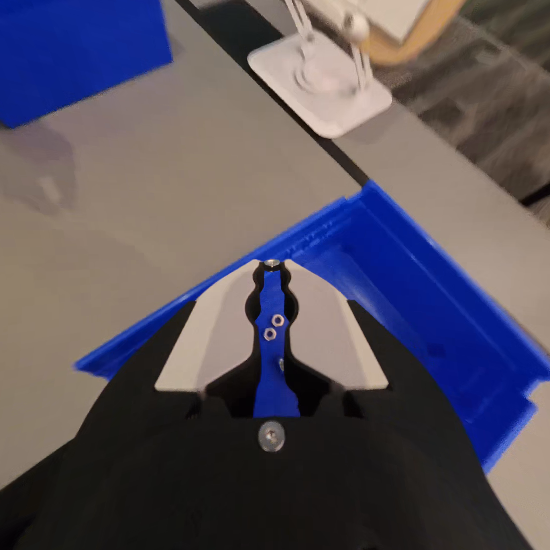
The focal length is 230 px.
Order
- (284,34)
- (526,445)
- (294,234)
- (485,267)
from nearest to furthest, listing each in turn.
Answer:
(294,234)
(526,445)
(485,267)
(284,34)

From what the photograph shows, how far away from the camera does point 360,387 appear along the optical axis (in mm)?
64

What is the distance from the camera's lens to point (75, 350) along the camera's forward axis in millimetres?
250

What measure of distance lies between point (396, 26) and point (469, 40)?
8.215 feet

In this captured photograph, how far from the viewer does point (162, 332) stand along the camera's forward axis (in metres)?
0.081

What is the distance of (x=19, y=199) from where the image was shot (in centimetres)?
29.9

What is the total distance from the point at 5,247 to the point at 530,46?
10.374ft

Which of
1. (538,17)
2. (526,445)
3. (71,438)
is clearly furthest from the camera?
(538,17)

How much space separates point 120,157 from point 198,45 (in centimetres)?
26.8

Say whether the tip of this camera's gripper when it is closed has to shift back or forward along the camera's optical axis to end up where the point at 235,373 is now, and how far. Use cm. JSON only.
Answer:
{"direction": "back", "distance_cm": 7.7}

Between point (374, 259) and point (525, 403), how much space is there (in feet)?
0.533

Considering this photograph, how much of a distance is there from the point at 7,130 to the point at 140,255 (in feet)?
0.936

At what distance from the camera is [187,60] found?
0.397m

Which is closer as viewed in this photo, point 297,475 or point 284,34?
point 297,475

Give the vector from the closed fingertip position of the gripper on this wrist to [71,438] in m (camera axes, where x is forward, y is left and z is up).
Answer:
(0.081, 0.198, -0.167)

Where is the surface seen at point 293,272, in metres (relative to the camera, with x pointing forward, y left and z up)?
(0.115, -0.009, 0.001)

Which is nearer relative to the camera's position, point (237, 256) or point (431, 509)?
point (431, 509)

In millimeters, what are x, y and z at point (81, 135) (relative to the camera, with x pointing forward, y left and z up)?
(336, 281, 203)

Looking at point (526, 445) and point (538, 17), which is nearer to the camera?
point (526, 445)

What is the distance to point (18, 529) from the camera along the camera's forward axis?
0.621 ft

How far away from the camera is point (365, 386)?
64mm

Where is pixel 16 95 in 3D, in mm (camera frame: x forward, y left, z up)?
(304, 341, 237)

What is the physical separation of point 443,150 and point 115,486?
0.508 meters

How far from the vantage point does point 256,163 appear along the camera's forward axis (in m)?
0.341

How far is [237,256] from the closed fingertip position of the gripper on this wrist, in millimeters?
158

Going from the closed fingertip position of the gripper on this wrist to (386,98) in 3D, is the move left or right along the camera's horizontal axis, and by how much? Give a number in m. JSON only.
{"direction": "right", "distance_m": 0.191}

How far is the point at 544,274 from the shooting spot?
0.316 meters
